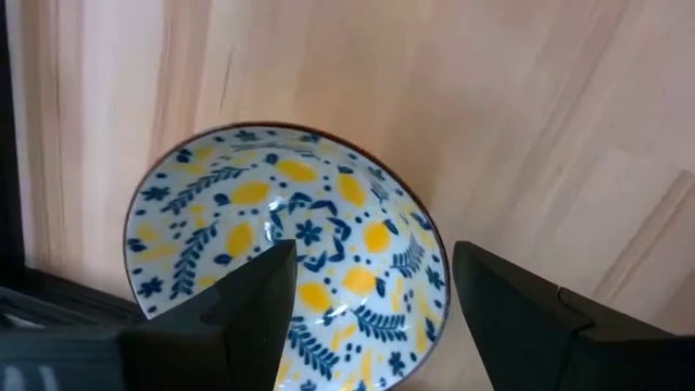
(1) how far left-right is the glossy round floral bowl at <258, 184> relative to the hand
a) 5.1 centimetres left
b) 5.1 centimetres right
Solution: a
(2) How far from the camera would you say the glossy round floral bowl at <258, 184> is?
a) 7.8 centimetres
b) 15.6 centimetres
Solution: b
